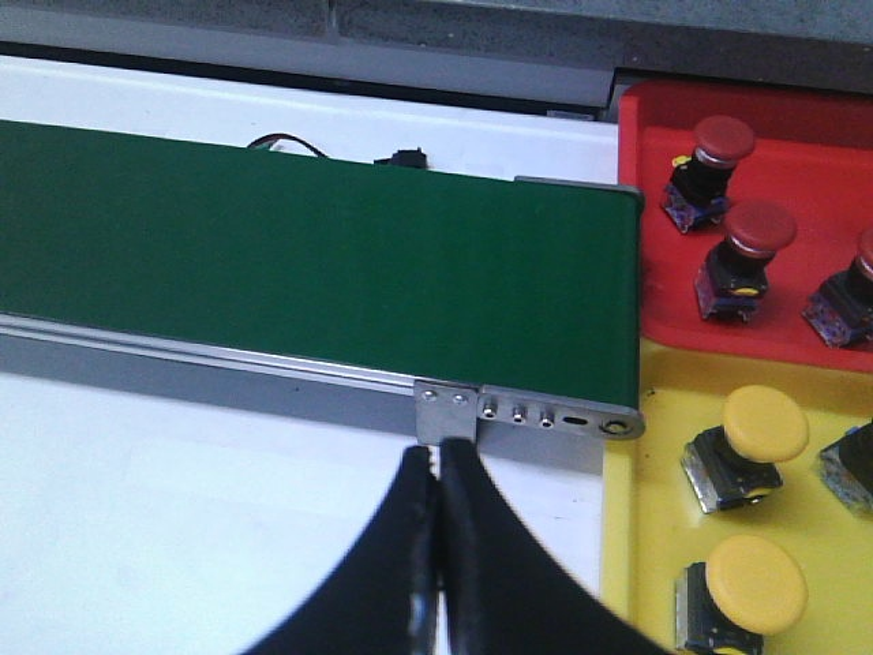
<question>If a tool sits on the right side of the red button at (723,137) in the camera's view and pushes it sideways, will the red button at (723,137) move away from the gripper?
A: yes
B: no</question>
<answer>B</answer>
<question>In a depth map coloured red for near and blue for far, would the red button at (723,137) be bluer than the yellow button at (756,583)?
A: yes
B: no</question>
<answer>A</answer>
<question>If a depth image from this camera shows near things brighter, would the yellow button at (756,583) appear brighter than the red button at (723,137)?
A: no
B: yes</question>
<answer>B</answer>
